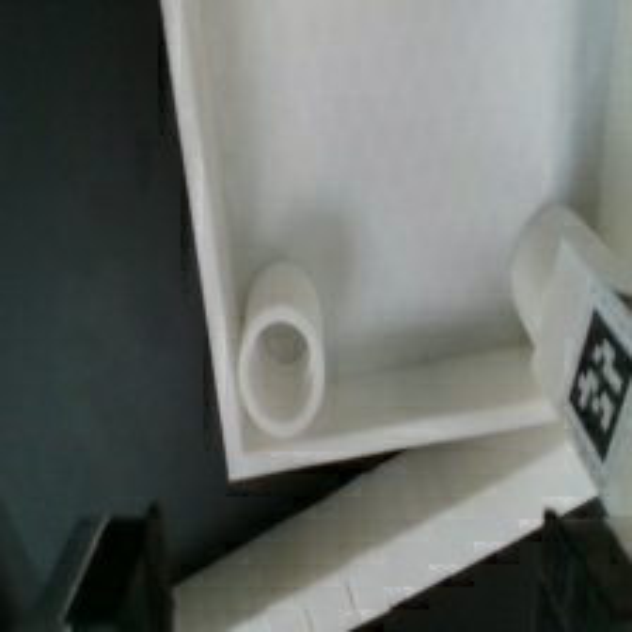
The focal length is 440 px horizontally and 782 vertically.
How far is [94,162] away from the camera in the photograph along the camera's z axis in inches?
7.01

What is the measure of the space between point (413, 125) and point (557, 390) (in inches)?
2.99

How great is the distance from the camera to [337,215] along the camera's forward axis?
0.184 m

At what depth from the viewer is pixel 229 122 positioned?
0.174m

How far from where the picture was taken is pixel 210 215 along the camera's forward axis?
0.156 metres

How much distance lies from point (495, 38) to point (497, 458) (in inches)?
3.81

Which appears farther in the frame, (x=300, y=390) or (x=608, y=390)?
(x=300, y=390)

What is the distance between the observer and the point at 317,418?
0.618 feet

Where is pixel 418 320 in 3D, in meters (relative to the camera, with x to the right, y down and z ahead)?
(0.044, 0.002, 0.197)

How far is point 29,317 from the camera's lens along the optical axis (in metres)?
0.193

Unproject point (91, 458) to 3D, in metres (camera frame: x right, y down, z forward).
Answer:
(-0.108, 0.039, 0.212)

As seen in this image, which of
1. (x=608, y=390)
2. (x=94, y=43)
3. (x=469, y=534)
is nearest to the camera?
(x=608, y=390)

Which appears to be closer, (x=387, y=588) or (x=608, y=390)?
(x=608, y=390)

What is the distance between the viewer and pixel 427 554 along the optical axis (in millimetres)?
195

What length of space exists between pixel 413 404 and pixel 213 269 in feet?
0.289

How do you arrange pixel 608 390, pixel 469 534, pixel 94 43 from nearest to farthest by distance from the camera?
pixel 608 390
pixel 94 43
pixel 469 534

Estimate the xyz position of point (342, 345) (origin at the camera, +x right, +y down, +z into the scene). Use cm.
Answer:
(1.0, 0.9, 19.8)

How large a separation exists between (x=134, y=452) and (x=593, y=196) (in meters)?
0.213

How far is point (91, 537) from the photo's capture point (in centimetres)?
7.5

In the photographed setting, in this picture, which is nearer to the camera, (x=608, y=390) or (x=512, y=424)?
(x=608, y=390)

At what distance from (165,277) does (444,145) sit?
12.0 cm

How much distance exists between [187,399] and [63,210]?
6.7 centimetres

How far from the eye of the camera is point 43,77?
17.0 centimetres
